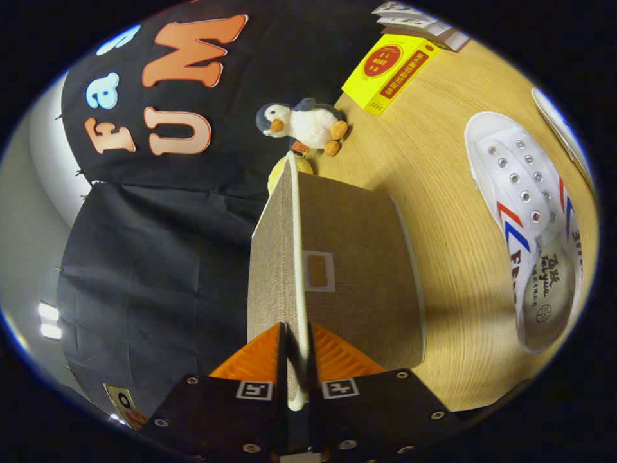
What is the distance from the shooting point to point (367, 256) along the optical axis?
20.0 cm

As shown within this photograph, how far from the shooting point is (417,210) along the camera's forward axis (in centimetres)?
25.2

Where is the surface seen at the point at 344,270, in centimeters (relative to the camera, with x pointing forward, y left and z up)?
(18.0, -3.2, -3.9)

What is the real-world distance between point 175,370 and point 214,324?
1.153 ft

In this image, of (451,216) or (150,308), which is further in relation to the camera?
(150,308)

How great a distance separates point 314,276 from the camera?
0.164 meters

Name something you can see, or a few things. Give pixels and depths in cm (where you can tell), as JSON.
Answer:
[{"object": "yellow carton", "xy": [387, 71]}, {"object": "brown panel", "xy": [363, 269], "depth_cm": 18.9}, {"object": "wooden table", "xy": [439, 161], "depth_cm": 21.9}, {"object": "white canvas shoe", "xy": [524, 211]}, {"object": "plush penguin", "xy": [305, 124], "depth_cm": 42.8}]

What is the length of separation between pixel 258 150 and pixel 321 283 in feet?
2.776

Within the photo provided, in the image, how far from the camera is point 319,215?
20.1 centimetres

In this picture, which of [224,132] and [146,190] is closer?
[224,132]

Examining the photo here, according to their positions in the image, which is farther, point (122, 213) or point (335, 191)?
point (122, 213)

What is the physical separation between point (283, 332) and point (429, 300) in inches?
6.96

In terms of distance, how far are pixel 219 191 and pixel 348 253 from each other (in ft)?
3.365

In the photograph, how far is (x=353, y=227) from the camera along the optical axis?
0.213m

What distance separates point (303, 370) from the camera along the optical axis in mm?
91

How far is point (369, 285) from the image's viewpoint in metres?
0.183

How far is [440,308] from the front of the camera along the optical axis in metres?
0.186

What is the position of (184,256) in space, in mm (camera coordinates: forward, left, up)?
(865, 581, -133)
